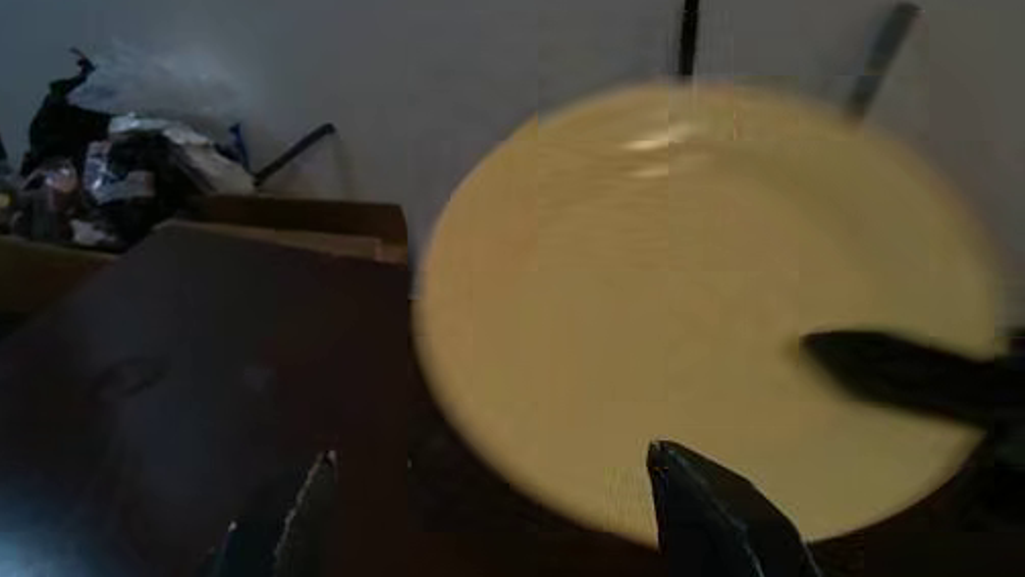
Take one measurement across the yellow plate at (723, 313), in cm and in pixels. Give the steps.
True size ~ 20.4 cm
Endpoints: (414, 313), (1005, 313)
Size in pixels = 1005 - 414 = 591 px
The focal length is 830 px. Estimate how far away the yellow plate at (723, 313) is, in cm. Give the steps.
Depth = focal length * true size / size in pixels = 830 * 20.4 / 591 = 28.6 cm
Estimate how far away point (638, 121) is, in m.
0.332
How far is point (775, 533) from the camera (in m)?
0.084
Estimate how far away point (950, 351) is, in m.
0.276
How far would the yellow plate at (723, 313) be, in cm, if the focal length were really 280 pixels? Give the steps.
Depth = focal length * true size / size in pixels = 280 * 20.4 / 591 = 9.7 cm
